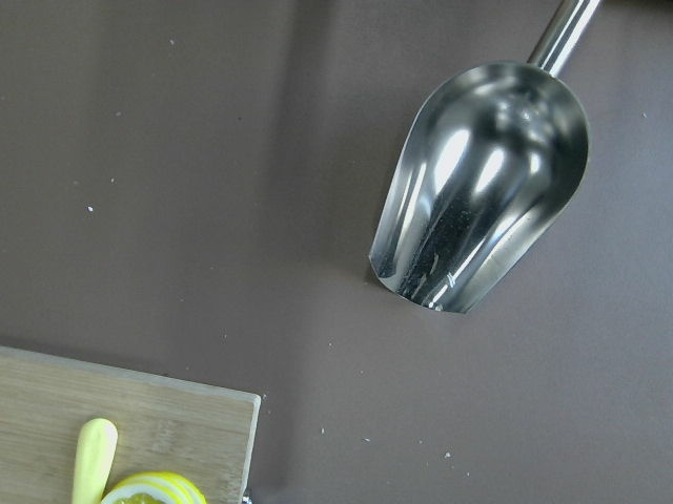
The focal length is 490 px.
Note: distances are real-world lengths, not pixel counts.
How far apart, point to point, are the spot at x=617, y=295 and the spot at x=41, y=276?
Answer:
The distance from the spot at x=617, y=295 to the spot at x=41, y=276 is 37.0 cm.
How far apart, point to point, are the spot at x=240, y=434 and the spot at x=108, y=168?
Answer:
The distance from the spot at x=240, y=434 to the spot at x=108, y=168 is 18.9 cm.
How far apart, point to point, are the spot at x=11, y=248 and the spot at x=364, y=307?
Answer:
The distance from the spot at x=11, y=248 to the spot at x=364, y=307 is 23.4 cm.
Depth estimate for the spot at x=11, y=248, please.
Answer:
The range from the camera to the spot at x=11, y=248 is 31.6 cm.
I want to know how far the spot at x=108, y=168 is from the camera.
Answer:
The spot at x=108, y=168 sits 31.3 cm from the camera.
